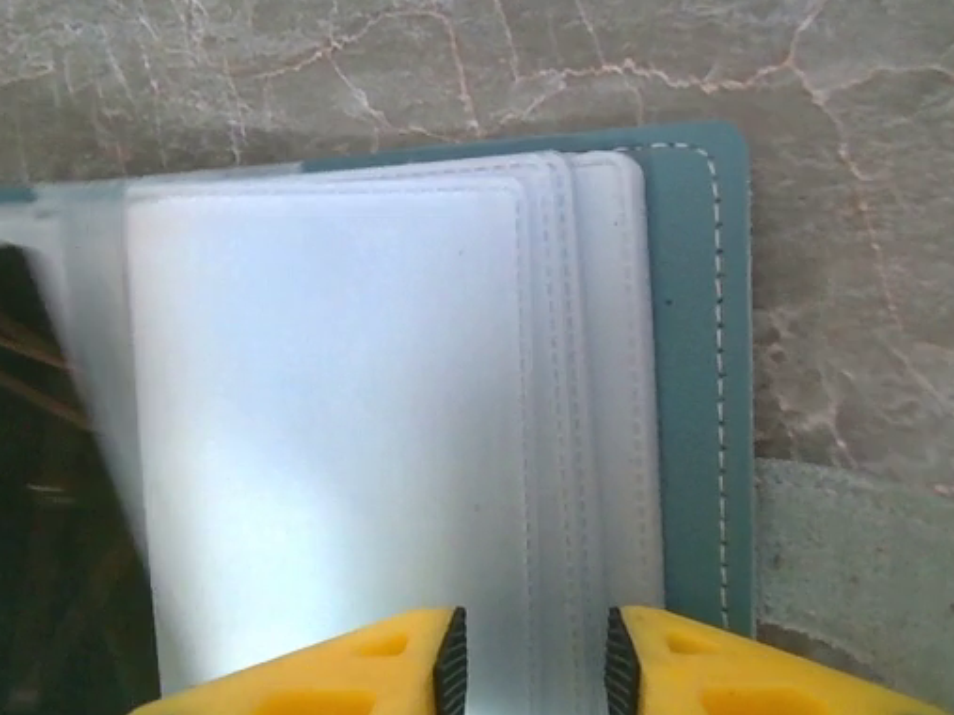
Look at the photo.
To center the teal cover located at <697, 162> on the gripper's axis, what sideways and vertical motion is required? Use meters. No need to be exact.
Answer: Right: 0.02 m / up: 0.06 m.
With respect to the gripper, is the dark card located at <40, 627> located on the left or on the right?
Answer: Left.
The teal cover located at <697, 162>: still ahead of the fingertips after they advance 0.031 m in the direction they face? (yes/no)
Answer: No.
